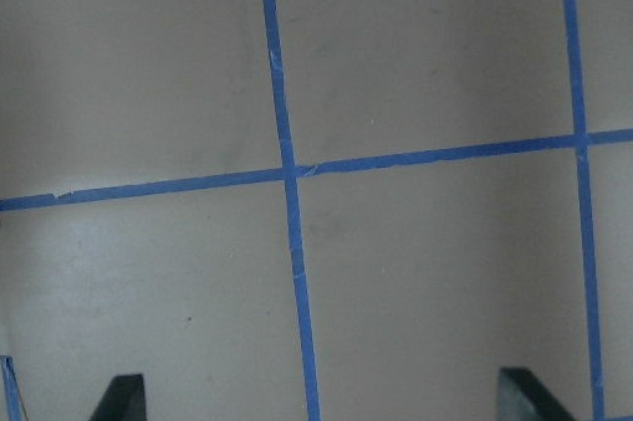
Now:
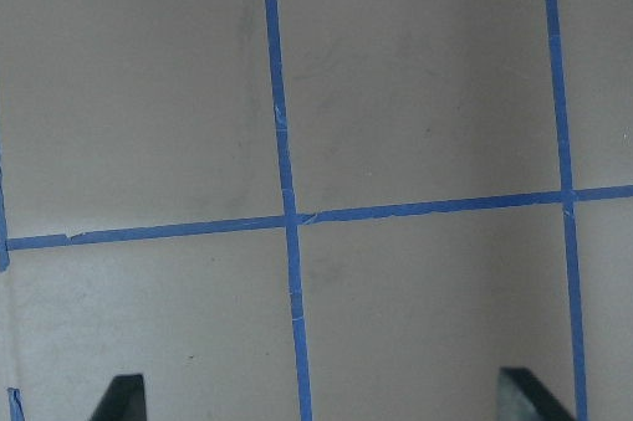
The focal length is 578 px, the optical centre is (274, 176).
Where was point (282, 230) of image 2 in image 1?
[281, 183]
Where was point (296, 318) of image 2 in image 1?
[298, 275]
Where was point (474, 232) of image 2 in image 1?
[483, 181]
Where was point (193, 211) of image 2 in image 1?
[186, 166]
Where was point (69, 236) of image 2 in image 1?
[57, 196]
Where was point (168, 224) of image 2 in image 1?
[160, 180]
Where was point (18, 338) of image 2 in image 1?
[7, 303]
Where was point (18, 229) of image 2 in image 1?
[3, 189]
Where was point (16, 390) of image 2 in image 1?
[9, 358]
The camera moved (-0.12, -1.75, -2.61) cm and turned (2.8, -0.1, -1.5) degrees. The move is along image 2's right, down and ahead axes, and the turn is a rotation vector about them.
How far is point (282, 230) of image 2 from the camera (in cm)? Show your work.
In image 1: (281, 183)
Lens distortion: small
Without the rotation = (281, 183) rotated by (-2.8, 0.1, 1.5) degrees = (281, 211)
Parallax in y = 211 - 230 = -19 px
Pixels from centre = 211 - 176 = 35 px
Depth = (focal length · move down - pixels from centre · move ahead) / parallax = (578 · (-1.75) - 35 · (-2.61)) / (-19) = (-1011.5 - (-91.35)) / (-19) = -920.15 / (-19) = 48.4 cm
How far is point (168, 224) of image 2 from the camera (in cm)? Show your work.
In image 1: (160, 180)
Lens distortion: small
Without the rotation = (160, 180) rotated by (-2.8, 0.1, 1.5) degrees = (160, 205)
Parallax in y = 205 - 224 = -19 px
Pixels from centre = 205 - 176 = 29 px
Depth = (focal length · move down - pixels from centre · move ahead) / parallax = (578 · (-1.75) - 29 · (-2.61)) / (-19) = (-1011.5 - (-75.69)) / (-19) = -935.81 / (-19) = 49.3 cm
